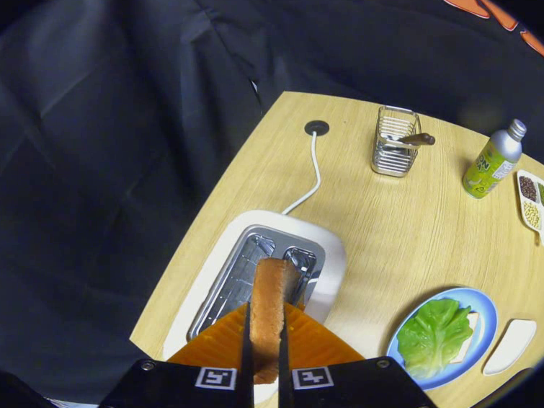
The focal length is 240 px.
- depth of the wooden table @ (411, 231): 343 mm.
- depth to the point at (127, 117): 543 mm.
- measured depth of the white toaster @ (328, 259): 194 mm.
